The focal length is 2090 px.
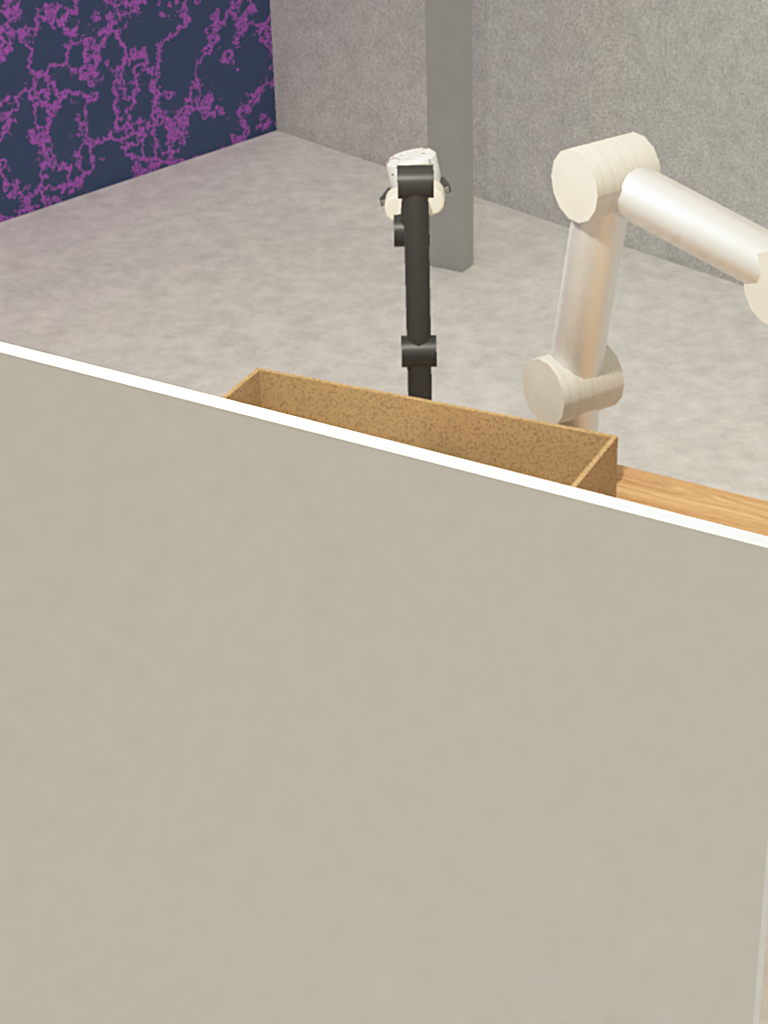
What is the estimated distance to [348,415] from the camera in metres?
3.242

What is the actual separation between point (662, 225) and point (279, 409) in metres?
0.699

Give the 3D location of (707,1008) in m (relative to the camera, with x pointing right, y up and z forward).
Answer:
(0.365, -0.560, 2.362)

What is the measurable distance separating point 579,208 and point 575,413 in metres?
0.351

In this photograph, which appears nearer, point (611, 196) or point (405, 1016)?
point (405, 1016)

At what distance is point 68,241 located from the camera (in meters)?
6.673

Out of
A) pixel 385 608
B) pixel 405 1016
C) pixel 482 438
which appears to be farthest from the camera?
pixel 482 438

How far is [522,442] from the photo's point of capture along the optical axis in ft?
10.243

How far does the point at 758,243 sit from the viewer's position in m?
2.911

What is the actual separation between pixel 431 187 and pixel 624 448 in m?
2.226

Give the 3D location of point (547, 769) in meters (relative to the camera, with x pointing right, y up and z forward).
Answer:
(0.182, -0.287, 2.329)

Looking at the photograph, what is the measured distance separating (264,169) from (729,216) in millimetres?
4430

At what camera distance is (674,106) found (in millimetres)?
6164

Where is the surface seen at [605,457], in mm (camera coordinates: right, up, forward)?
(319, 79, 3017)

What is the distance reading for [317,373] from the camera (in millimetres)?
5777

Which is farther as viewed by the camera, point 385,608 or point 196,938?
point 196,938

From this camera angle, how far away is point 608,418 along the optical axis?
18.017ft

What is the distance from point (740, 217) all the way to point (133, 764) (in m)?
1.132

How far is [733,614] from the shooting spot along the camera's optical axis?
6.903 ft

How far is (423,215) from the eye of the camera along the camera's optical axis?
3.239 meters

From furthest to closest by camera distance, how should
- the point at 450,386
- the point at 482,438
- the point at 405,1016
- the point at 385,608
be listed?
1. the point at 450,386
2. the point at 482,438
3. the point at 405,1016
4. the point at 385,608

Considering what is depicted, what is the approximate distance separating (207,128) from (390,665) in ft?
17.052
